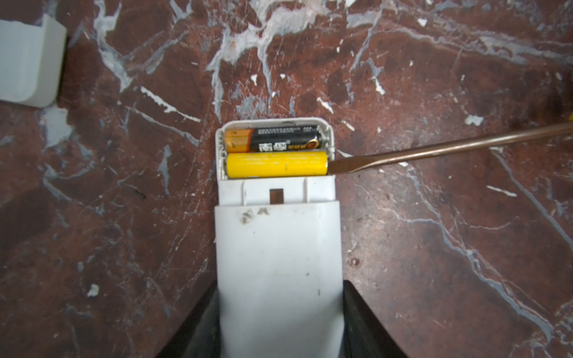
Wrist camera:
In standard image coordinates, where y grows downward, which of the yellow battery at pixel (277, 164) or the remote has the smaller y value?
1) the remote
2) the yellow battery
2
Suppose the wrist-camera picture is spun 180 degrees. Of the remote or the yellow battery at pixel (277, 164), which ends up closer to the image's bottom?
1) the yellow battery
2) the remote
1
